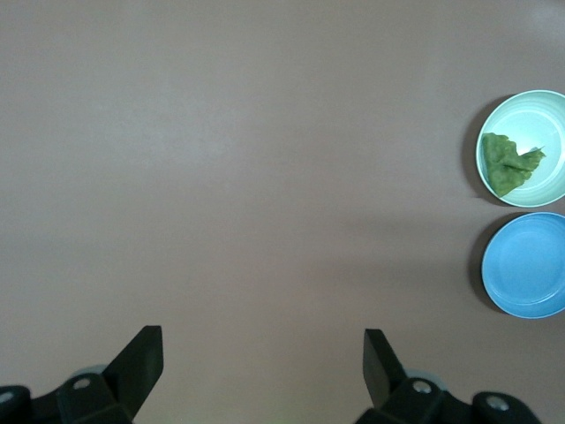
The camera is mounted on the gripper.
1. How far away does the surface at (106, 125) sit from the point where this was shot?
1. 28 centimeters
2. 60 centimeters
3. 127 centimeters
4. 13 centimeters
2. 60 centimeters
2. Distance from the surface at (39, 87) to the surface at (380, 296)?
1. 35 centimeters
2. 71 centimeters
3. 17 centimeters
2. 71 centimeters
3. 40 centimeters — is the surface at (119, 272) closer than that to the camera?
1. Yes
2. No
2. No
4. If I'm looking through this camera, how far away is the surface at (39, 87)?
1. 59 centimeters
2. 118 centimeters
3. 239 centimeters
1. 59 centimeters
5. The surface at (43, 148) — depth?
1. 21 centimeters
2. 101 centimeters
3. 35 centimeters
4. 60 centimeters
4. 60 centimeters
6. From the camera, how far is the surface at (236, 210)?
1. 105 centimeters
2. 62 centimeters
2. 62 centimeters
